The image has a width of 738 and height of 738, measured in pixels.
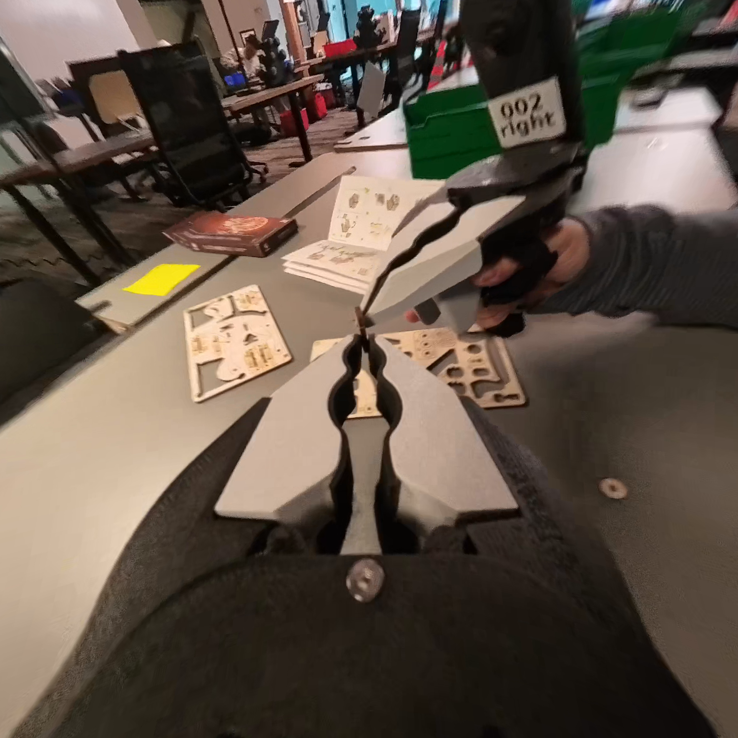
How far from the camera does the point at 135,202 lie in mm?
3557

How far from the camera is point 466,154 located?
0.469 meters

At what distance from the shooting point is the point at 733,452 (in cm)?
17.8

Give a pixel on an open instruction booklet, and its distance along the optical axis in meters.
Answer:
[355,243], 0.425 meters

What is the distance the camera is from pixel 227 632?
44 millimetres

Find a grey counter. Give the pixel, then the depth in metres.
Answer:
[120,459], 0.242 metres

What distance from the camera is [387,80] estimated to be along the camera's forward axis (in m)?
3.812

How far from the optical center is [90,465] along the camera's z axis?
24.2cm

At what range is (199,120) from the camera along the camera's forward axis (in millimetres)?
1721

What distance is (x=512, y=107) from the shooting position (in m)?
0.180

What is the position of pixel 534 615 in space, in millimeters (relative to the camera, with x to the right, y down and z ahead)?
(25, 37, 46)

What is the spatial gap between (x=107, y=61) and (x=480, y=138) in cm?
251.5

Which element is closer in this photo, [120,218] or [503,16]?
[503,16]

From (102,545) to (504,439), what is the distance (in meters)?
0.253

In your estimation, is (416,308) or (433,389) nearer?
(433,389)

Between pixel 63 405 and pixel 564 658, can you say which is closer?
pixel 564 658

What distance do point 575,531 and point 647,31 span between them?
56.55 inches

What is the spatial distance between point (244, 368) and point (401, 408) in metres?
0.233

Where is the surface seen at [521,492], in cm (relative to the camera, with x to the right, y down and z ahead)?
(3.4, 2.7, 6.8)
